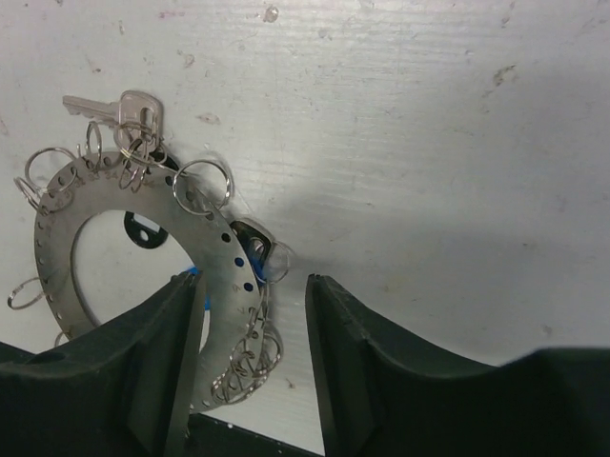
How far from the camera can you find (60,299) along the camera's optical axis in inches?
8.48

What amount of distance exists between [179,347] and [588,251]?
0.129 meters

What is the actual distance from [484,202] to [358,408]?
0.315 feet

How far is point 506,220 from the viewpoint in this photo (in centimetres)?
14.3

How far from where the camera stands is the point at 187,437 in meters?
0.228

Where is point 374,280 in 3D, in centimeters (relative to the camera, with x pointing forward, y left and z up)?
(16.4, -2.6, -2.0)

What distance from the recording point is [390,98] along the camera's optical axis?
0.461 feet

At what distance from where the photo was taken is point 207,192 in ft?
0.568

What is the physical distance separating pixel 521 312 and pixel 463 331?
2.1 cm

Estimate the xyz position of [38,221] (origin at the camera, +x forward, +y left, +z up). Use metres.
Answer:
(0.204, 0.140, 0.004)

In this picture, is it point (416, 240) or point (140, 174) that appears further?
point (140, 174)

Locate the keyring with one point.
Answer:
[110, 186]

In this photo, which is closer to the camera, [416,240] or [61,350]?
[61,350]

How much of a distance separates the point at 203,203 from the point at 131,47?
0.228 ft

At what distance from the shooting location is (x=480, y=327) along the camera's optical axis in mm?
159

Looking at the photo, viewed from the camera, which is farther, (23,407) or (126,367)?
(126,367)

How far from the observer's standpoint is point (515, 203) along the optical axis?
0.462 feet

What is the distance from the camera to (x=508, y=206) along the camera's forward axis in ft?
0.465
